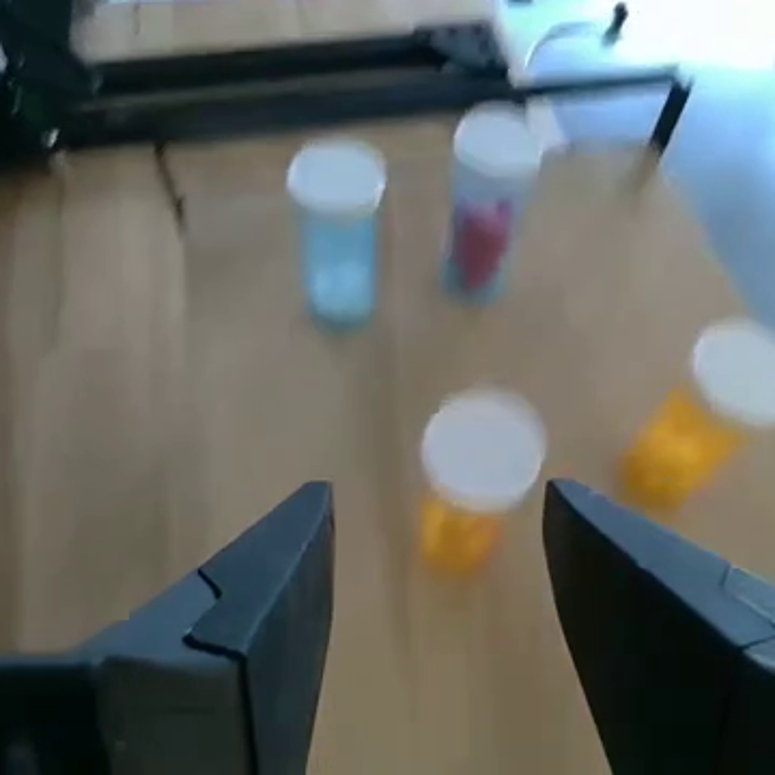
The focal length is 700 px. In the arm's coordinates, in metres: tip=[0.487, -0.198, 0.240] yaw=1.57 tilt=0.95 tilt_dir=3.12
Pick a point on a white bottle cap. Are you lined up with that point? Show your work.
White bottle cap: at (334, 181)
Spot straight below the gripper: (411, 647)
Offset right in the image ≈ -0.024 m
Offset up in the image ≈ 0.108 m
Image right, in the arm's axes = (cos(yaw), sin(yaw)) = (cos(1.57), sin(1.57)) = (0.001, 1.000)
Image up, in the arm's axes = (-sin(yaw), cos(yaw)) = (-1.000, 0.001)
Move = offset right · image right + offset up · image up = -0.024 · (0.001, 1.000) + 0.108 · (-1.000, 0.001) = (-0.108, -0.024) m
Target = tip + move = (0.487, -0.198) + (-0.108, -0.024) = (0.379, -0.222) m
Length of the move = √((-0.108)² + (-0.024)²) = 0.111 m
Lined up (within 0.02 m)? 0.111 ≥ 0.02, so no
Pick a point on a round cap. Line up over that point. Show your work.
Round cap: at (745, 362)
Spot straight below the gripper: (411, 647)
Offset right in the image ≈ 0.075 m
Offset up in the image ≈ 0.050 m
Image right, in the arm's axes = (cos(yaw), sin(yaw)) = (cos(1.57), sin(1.57)) = (0.001, 1.000)
Image up, in the arm's axes = (-sin(yaw), cos(yaw)) = (-1.000, 0.001)
Move = offset right · image right + offset up · image up = 0.075 · (0.001, 1.000) + 0.050 · (-1.000, 0.001) = (-0.050, 0.075) m
Target = tip + move = (0.487, -0.198) + (-0.050, 0.075) = (0.437, -0.123) m
Length of the move = √((-0.050)² + 0.075²) = 0.090 m
Lined up before moving (within 0.02 m)? 0.090 ≥ 0.02, so no
